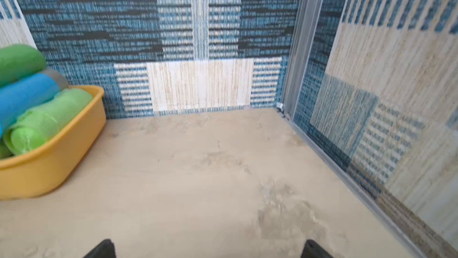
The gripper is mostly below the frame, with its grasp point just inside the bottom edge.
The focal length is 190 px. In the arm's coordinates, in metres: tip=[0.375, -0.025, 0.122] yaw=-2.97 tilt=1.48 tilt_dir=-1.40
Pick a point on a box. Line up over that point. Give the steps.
Box: pixel (28, 179)
Spot straight below the gripper: below the image
Offset right in the image ≈ -0.220 m
Offset up in the image ≈ 0.118 m
Image right, in the arm's axes = (cos(yaw), sin(yaw)) = (cos(-2.97), sin(-2.97)) = (-0.985, -0.171)
Image up, in the arm's axes = (-sin(yaw), cos(yaw)) = (0.171, -0.985)
Move = offset right × image right + offset up × image up = -0.220 × (-0.985, -0.171) + 0.118 × (0.171, -0.985) = (0.237, -0.079) m
New position = tip + move = (0.375, -0.025) + (0.237, -0.079) = (0.612, -0.104) m
Length of the move = √(0.237² + (-0.079)²) = 0.250 m
Already lined up (within 0.02 m)? 0.250 ≥ 0.02, so no
